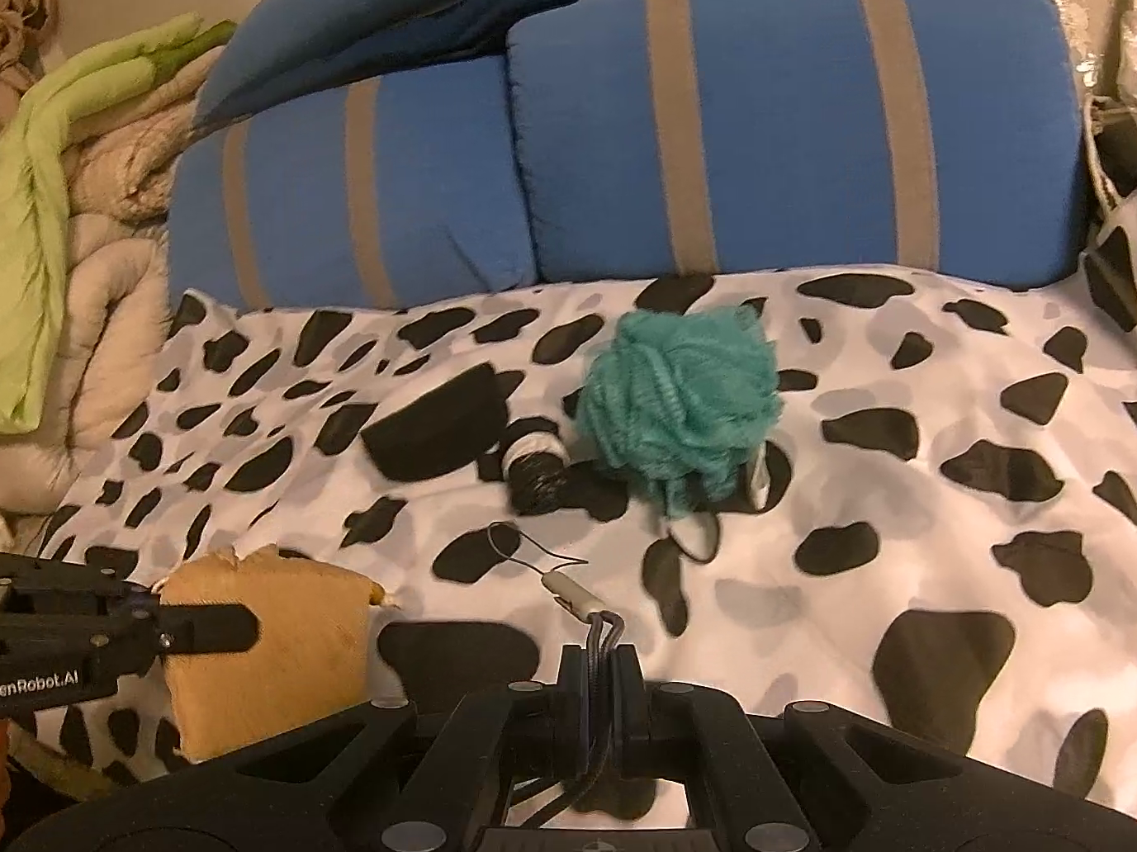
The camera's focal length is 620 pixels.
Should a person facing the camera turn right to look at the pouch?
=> Yes.
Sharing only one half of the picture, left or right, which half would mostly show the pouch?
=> Left.
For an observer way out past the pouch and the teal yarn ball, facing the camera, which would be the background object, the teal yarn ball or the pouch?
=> The pouch.
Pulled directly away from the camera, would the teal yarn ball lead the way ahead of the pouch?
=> Yes.
